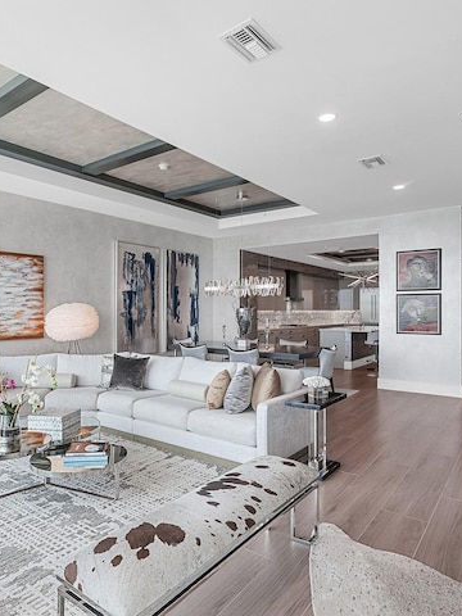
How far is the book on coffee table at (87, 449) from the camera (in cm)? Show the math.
Edges: (67, 448), (110, 448)
Actual size ~ 29.9 cm
Size in pixels = 110 - 67 = 43 px
Focal length ~ 440 px
Depth = focal length * actual size / size in pixels = 440 * 29.9 / 43 = 306.0 cm
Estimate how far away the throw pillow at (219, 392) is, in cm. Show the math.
Edges: (223, 369), (211, 409)
Actual size ~ 38.5 cm
Size in pixels = sqrt((223 - 211)**2 + (409 - 369)**2) = 42 px
Depth = focal length * actual size / size in pixels = 440 * 38.5 / 42 = 403.3 cm
